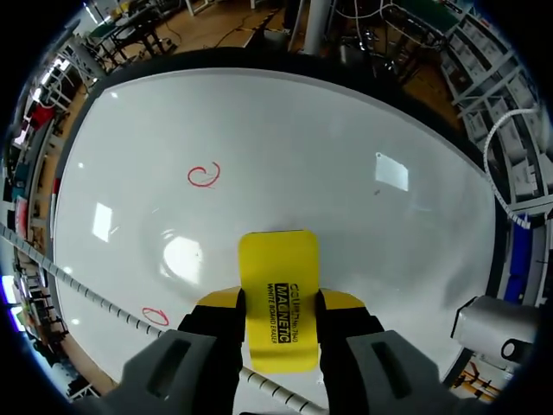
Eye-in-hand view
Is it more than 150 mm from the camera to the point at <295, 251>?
No
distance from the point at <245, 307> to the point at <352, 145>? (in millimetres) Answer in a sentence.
That's roughly 172 mm.
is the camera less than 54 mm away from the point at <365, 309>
No
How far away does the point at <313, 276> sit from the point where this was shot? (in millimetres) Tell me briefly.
108 mm.
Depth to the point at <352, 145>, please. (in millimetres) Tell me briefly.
Maybe 167 mm.
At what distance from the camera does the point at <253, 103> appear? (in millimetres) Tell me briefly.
About 171 mm from the camera.
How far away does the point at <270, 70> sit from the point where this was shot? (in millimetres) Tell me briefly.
Looks like 178 mm.
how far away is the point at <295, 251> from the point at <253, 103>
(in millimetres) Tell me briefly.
Roughly 159 mm.
